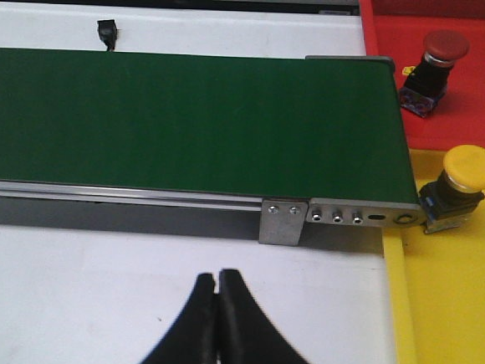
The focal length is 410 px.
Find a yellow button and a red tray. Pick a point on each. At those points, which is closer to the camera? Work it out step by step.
Yellow button: at (465, 161), depth ≈ 28.7 cm
Red tray: at (396, 25), depth ≈ 48.5 cm
Depths: 28.7 < 48.5
Answer: yellow button
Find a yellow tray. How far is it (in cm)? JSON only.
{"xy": [437, 271], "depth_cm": 32.5}
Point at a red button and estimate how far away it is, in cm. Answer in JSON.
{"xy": [446, 45], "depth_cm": 35.2}
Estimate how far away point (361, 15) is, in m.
0.460
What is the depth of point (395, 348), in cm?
27.3
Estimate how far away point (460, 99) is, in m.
0.419
